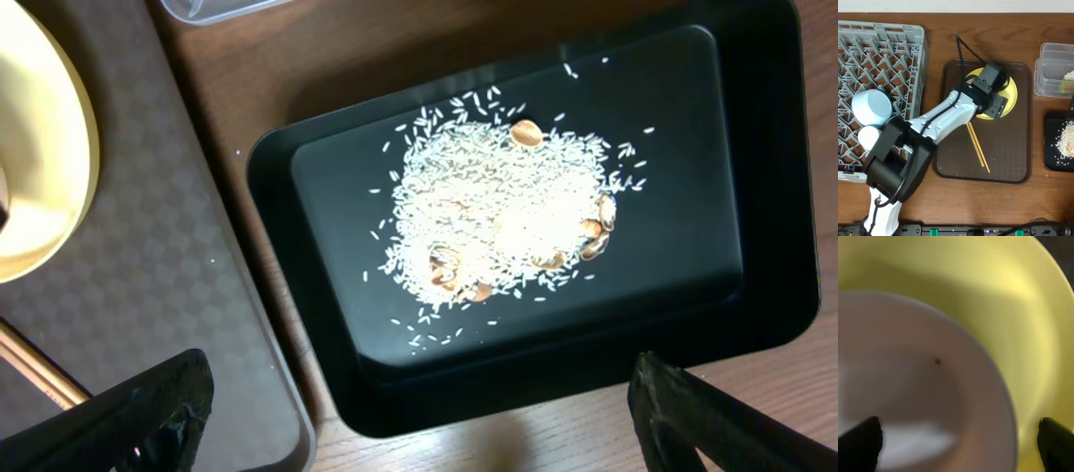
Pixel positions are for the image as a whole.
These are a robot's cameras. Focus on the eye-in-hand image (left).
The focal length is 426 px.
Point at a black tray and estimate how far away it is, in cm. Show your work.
Location: (746, 156)
Opposite edges: (286, 279), (808, 156)
Size in pixels = √((808 − 286)² + (279 − 156)²) = 536 px
True size ≈ 27.0 cm
Depth = focal length × true size ÷ size in pixels = 426 × 27.0 ÷ 536 = 21.5 cm
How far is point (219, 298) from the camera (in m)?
0.27
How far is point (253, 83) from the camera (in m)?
0.24
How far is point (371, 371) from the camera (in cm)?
28.3
